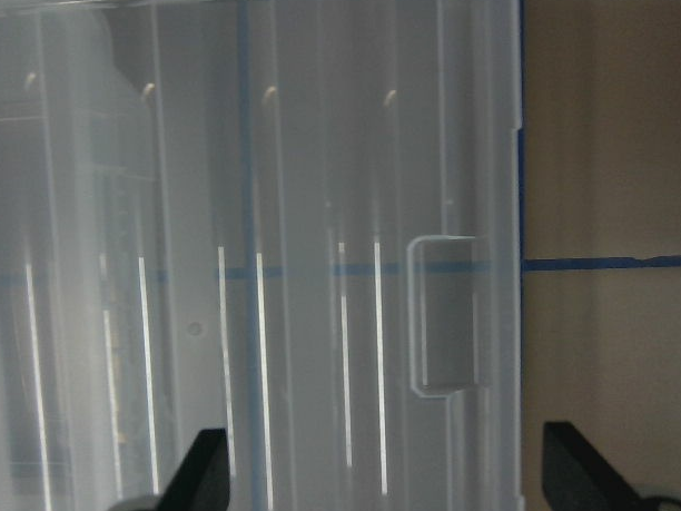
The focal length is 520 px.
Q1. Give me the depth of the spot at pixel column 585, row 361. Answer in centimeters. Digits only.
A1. 47.0

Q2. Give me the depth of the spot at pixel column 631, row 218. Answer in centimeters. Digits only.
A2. 45.8

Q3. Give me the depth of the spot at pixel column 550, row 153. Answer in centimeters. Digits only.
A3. 45.2

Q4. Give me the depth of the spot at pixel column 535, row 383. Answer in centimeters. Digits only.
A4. 47.2

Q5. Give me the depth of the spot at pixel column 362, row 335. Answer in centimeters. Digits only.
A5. 46.7

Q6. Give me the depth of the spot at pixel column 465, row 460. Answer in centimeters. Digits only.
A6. 47.8

